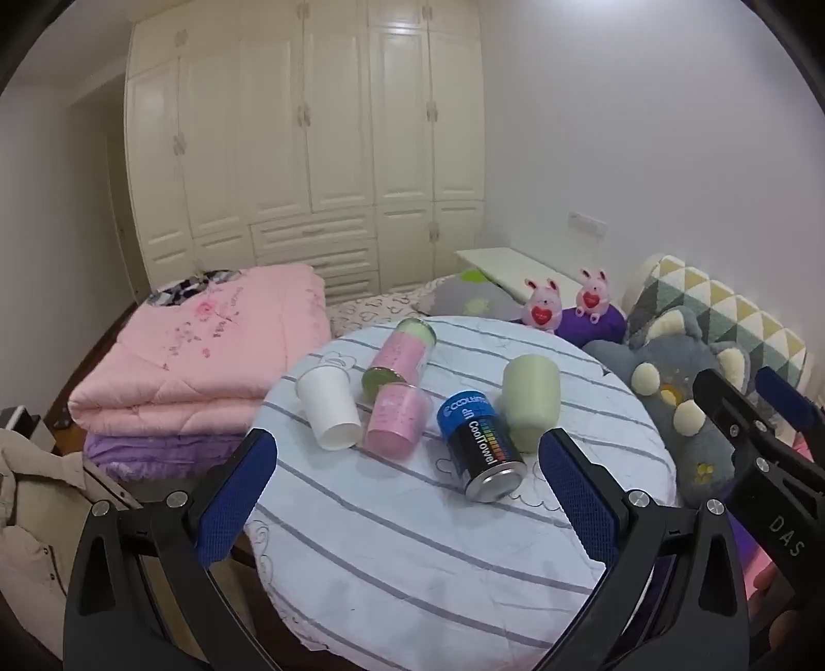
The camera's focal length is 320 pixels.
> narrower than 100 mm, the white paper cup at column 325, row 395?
yes
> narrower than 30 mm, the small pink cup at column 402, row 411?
no
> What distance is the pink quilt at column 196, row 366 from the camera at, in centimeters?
approximately 74.2 cm
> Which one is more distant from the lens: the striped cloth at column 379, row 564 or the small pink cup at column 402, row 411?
the small pink cup
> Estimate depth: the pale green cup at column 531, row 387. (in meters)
approximately 0.338 m
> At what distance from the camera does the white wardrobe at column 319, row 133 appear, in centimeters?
approximately 152.3 cm
